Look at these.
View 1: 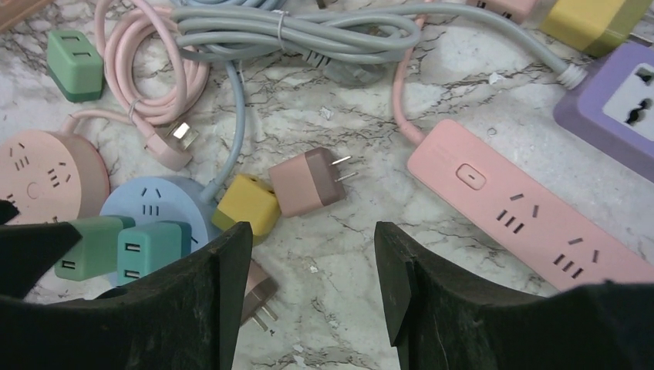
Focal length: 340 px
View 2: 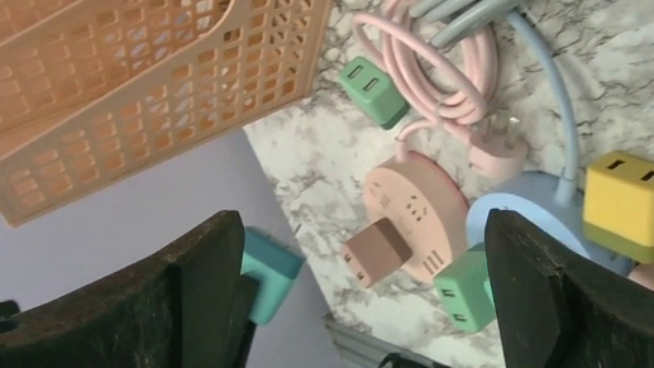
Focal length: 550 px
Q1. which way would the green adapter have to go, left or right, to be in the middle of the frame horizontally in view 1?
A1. Right.

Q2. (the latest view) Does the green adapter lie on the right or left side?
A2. Right.

